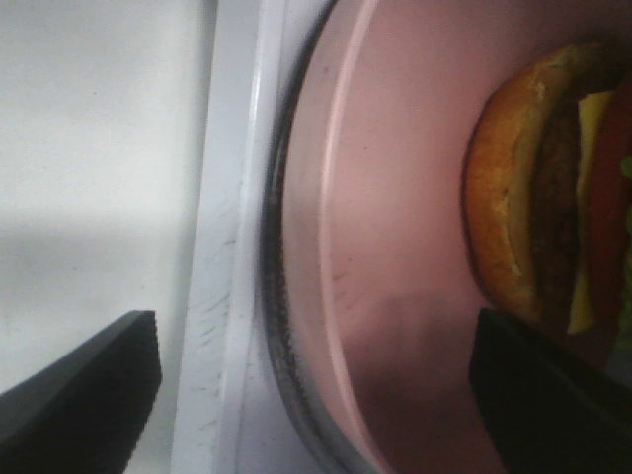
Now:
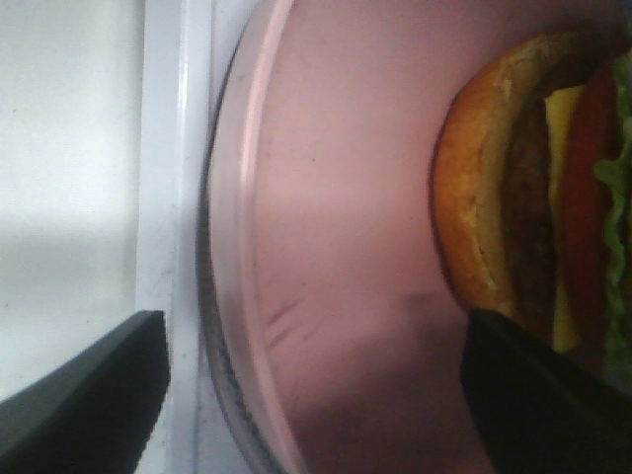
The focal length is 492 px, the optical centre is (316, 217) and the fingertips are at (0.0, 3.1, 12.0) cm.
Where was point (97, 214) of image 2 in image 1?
[160, 206]
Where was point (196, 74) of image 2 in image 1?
[267, 67]
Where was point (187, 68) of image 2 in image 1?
[261, 62]
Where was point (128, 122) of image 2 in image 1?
[190, 114]
